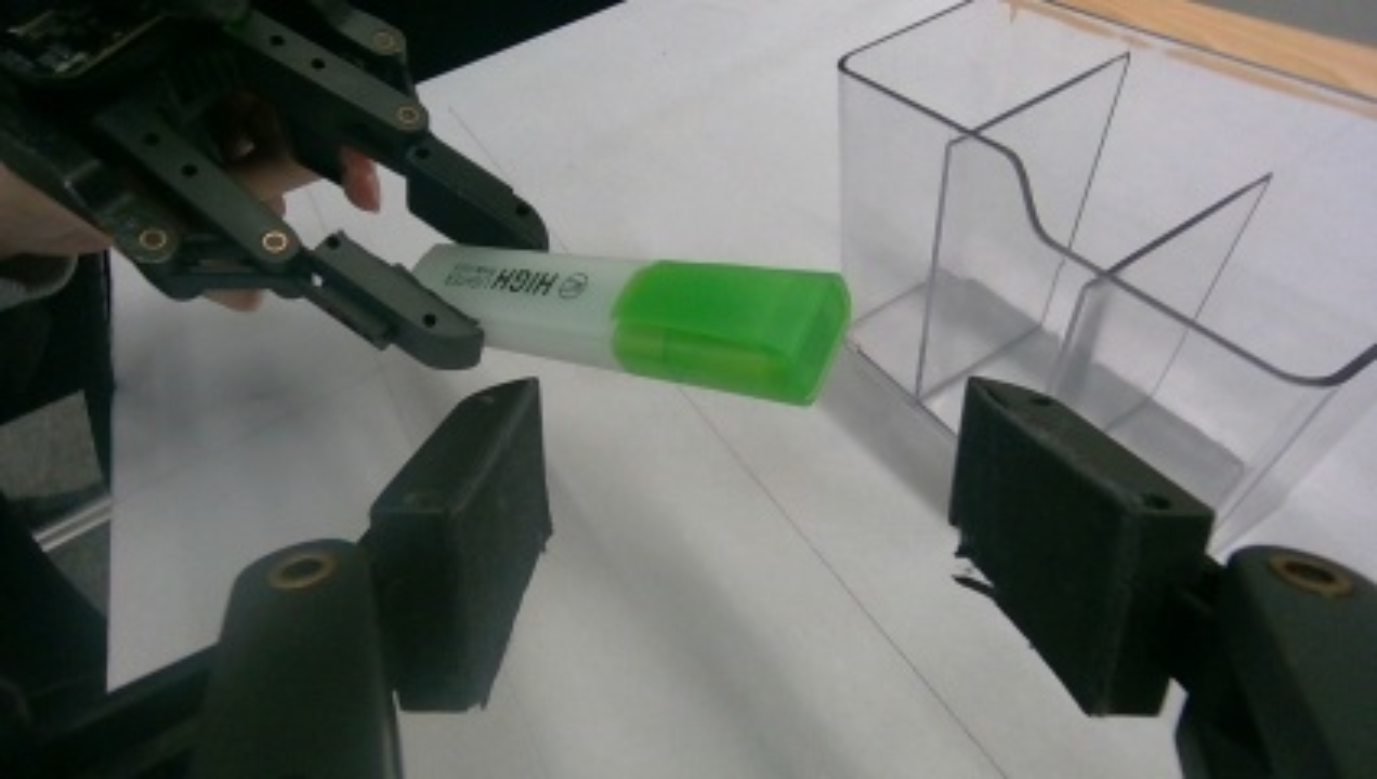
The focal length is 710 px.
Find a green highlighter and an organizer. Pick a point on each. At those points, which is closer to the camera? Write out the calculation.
Green highlighter: pixel (732, 329), depth ≈ 12.7 cm
Organizer: pixel (1112, 189), depth ≈ 19.4 cm
Compare the depths: 12.7 < 19.4
Closer: green highlighter
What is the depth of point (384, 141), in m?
0.174
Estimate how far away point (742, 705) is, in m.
0.180
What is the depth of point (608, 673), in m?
0.192
